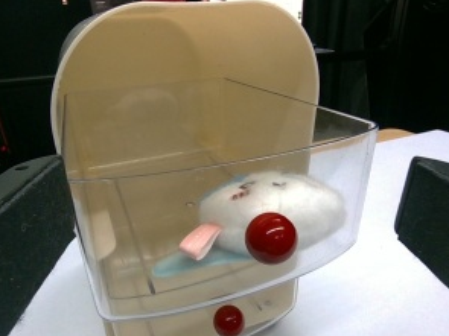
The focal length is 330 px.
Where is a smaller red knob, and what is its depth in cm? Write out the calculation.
Position in the image: (230, 321)
Endpoints: (213, 322), (244, 322)
Apparent span = 244 − 213 = 31 px
Physical span ≈ 1.7 cm
Depth = focal length × physical span ÷ apparent span = 330 × 1.7 ÷ 31 = 18.1 cm
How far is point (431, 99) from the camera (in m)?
1.351
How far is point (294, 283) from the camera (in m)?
0.223
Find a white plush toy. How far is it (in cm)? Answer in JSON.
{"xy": [271, 206], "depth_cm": 11.2}
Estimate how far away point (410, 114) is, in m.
1.466
